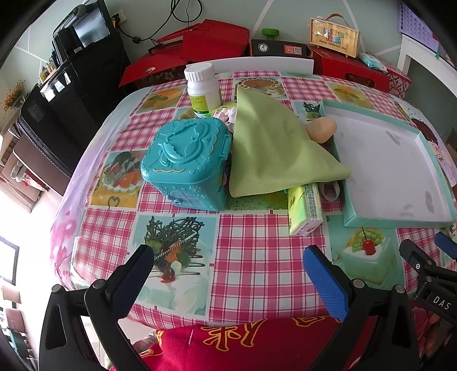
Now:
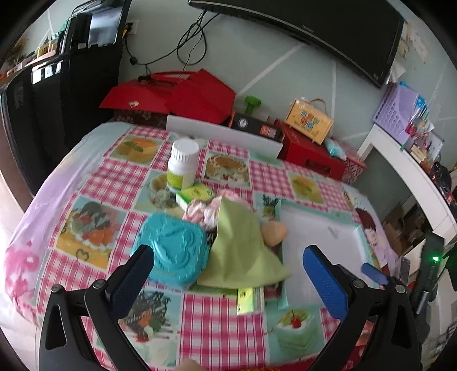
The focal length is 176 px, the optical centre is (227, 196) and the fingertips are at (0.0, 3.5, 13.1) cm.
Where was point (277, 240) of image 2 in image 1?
[326, 135]
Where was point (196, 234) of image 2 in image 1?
[212, 124]
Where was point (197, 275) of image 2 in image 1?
[216, 169]
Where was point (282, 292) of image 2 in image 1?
[346, 199]
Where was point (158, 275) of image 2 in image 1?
[167, 177]
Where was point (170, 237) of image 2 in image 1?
[181, 134]
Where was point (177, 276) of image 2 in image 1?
[186, 171]
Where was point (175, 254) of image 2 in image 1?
[184, 147]
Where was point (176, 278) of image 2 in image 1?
[185, 173]
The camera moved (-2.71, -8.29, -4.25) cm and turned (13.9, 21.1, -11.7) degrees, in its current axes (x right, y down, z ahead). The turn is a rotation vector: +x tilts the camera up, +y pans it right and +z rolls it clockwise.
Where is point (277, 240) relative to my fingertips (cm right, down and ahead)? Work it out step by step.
In image 1: (326, 135)
Lens distortion: too large to triangulate
Estimated depth ~ 28.6 cm
Right of the camera ~ 8.6 cm
Down from the camera ~ 7.5 cm
Offset = (right, down, depth) - fingertips = (8.6, 7.5, 28.6) - (0.0, 3.5, 13.1) = (8.6, 4.0, 15.5) cm
Between the fingers? no
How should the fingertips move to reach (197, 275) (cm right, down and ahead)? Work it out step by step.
In image 1: (216, 169)
Lens distortion: too large to triangulate
Estimated depth ~ 17.4 cm
Right of the camera ~ -3.3 cm
Down from the camera ~ 8.5 cm
Offset = (right, down, depth) - fingertips = (-3.3, 8.5, 17.4) - (0.0, 3.5, 13.1) = (-3.3, 5.0, 4.3) cm
Between the fingers? no
